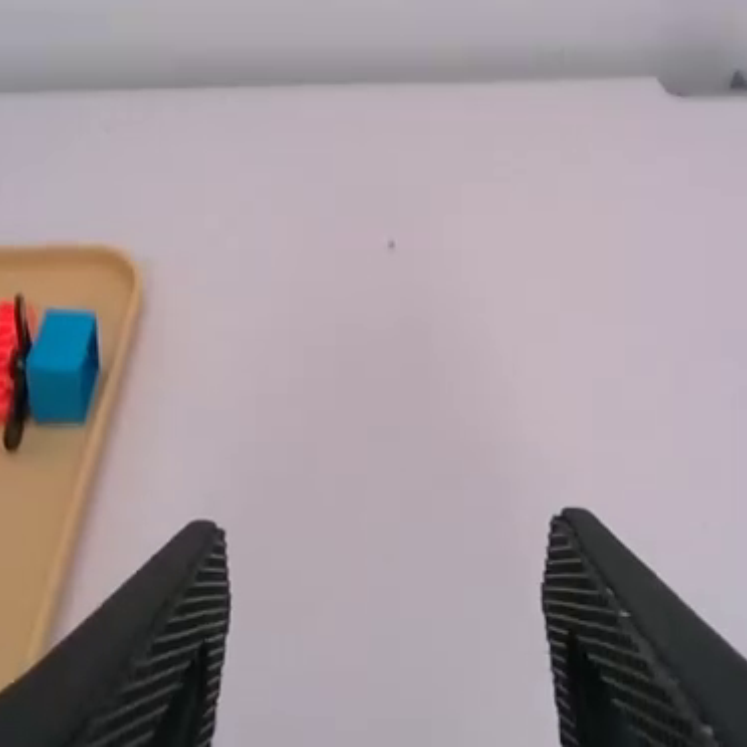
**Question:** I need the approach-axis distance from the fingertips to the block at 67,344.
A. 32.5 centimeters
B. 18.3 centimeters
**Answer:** B.

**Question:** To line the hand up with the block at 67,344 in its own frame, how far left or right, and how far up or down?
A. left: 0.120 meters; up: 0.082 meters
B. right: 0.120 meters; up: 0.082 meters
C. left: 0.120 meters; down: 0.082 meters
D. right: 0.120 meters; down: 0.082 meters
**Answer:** C.

